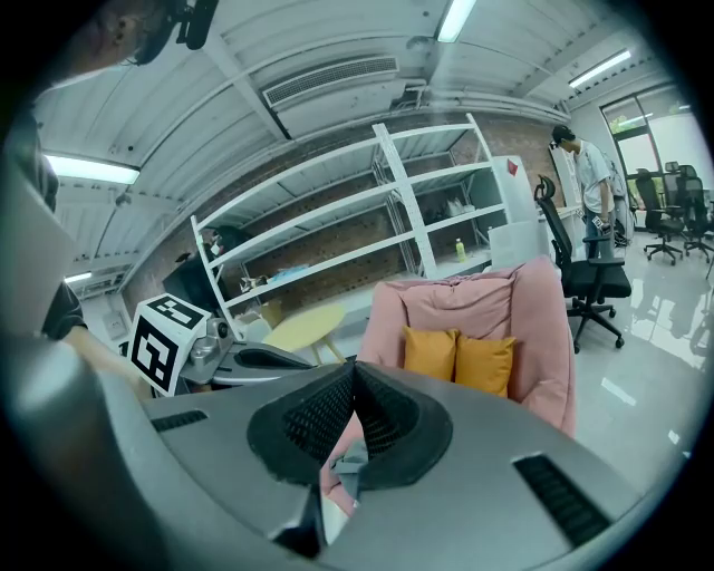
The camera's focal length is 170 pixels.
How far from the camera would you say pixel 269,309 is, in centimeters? 155.4 centimeters.
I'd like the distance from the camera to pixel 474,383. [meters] 0.336 meters.
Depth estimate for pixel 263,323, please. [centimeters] 143.1 centimeters.
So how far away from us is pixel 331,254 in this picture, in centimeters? 202.7 centimeters.
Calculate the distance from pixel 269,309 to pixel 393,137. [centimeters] 195.6 centimeters.
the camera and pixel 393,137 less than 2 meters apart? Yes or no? Yes.
